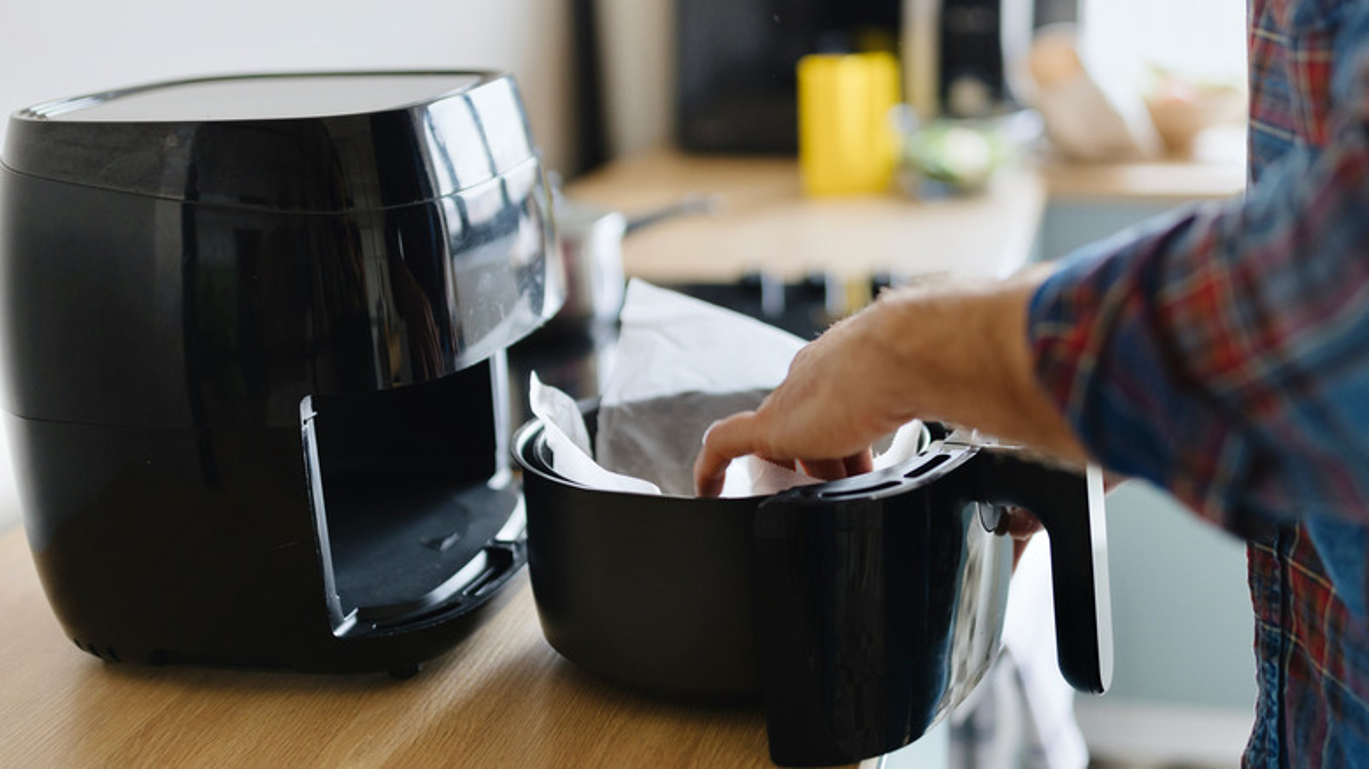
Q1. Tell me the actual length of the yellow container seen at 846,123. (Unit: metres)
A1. 0.15 metres

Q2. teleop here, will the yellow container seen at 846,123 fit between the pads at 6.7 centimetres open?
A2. no

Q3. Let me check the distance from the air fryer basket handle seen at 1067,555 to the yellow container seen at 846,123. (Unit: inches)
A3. 51 inches

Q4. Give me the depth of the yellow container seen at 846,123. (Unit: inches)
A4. 88 inches

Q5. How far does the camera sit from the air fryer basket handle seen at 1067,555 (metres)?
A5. 0.99 metres

